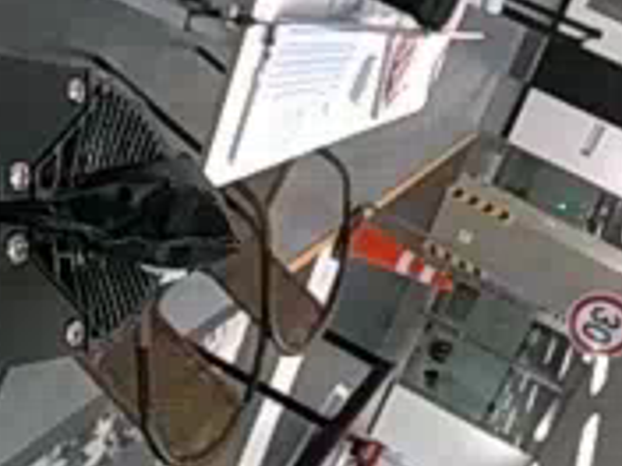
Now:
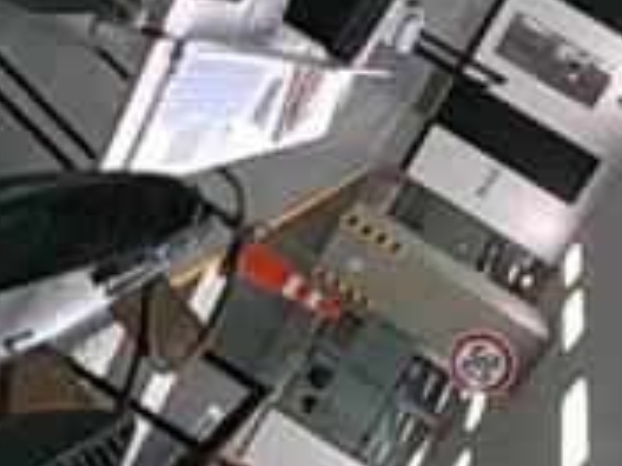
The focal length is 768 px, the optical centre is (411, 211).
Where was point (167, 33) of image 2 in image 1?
[258, 19]
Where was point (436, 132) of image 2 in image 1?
[534, 95]
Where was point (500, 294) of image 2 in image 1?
[615, 254]
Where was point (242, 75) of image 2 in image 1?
[335, 54]
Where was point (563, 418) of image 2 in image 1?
out of view
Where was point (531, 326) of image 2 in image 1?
out of view
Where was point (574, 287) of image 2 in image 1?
out of view
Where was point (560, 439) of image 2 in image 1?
out of view
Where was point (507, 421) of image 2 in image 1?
out of view
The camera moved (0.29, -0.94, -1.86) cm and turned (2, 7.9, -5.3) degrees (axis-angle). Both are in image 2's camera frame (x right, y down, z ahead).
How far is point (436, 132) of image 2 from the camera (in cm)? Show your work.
In image 1: (534, 95)
Lens distortion: small
With the camera's turn undone = (534, 95) rotated by (-2, -7.9, 5.3) degrees = (436, 130)
Disparity in y = 130 − 132 = -2 px, too small to triangulate
Depth ≈ 932.9 cm
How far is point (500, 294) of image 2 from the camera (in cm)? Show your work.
In image 1: (615, 254)
Lens distortion: small
With the camera's turn undone = (615, 254) rotated by (-2, -7.9, 5.3) degrees = (500, 293)
Disparity in y = 293 − 294 = -1 px, too small to triangulate
Depth ≈ 824.5 cm
